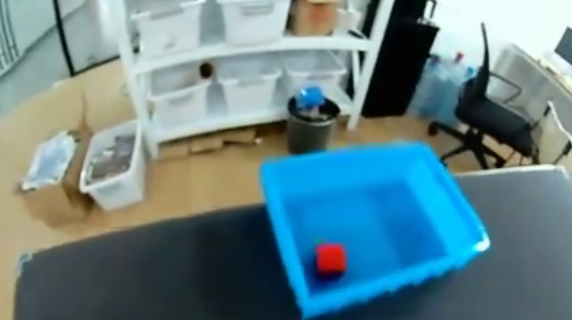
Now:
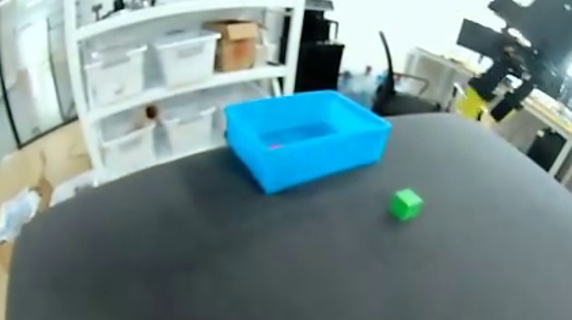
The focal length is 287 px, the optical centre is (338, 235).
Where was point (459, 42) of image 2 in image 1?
[558, 51]
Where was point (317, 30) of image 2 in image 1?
[411, 6]
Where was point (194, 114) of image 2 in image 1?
[256, 77]
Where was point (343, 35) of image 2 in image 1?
[438, 17]
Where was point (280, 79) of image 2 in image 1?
[361, 53]
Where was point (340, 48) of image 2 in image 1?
[434, 30]
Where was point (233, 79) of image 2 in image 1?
[306, 45]
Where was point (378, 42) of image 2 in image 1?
[478, 34]
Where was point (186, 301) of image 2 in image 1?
out of view
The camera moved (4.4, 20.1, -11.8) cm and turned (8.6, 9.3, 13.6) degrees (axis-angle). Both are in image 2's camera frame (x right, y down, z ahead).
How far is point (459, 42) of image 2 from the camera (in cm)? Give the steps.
Same point in image 1: (558, 51)
Lens distortion: too large to triangulate
Depth ≈ 235.8 cm
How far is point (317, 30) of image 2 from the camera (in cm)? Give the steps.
Same point in image 1: (411, 6)
Lens distortion: too large to triangulate
Depth ≈ 147.4 cm
